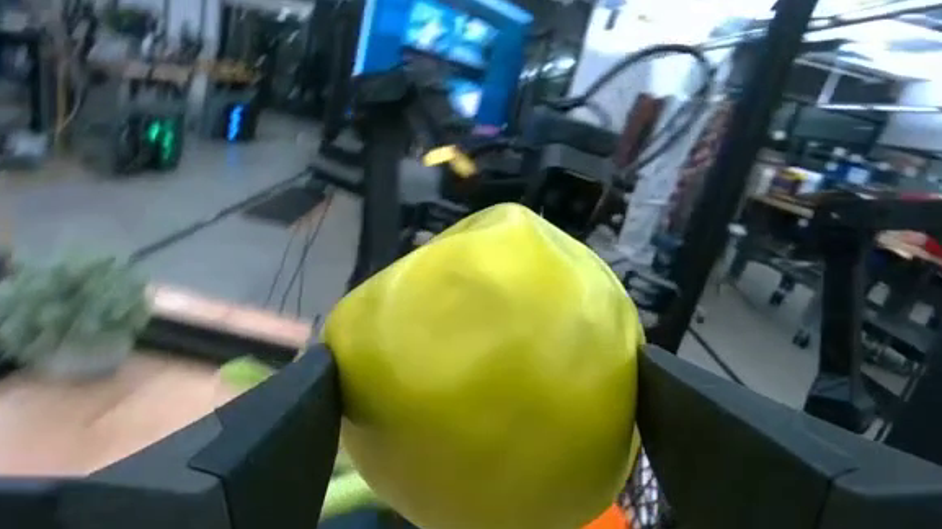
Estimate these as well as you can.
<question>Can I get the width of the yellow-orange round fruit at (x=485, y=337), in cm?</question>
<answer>6.5 cm</answer>
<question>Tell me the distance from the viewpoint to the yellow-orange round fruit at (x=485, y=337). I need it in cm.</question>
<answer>9.5 cm</answer>
